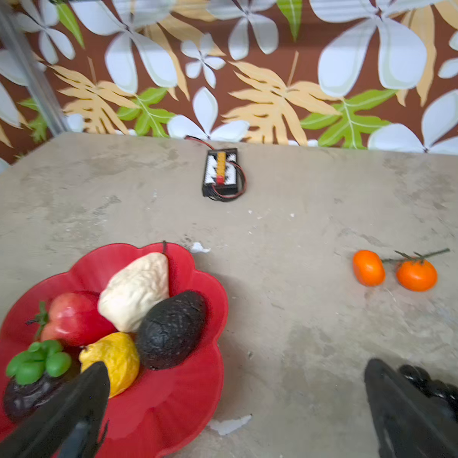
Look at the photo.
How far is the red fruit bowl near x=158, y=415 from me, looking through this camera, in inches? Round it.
10
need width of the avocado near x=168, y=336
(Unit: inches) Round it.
2
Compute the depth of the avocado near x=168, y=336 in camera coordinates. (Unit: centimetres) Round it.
25
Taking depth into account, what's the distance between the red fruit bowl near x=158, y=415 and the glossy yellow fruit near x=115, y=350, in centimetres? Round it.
7
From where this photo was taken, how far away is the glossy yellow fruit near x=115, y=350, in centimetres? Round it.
25
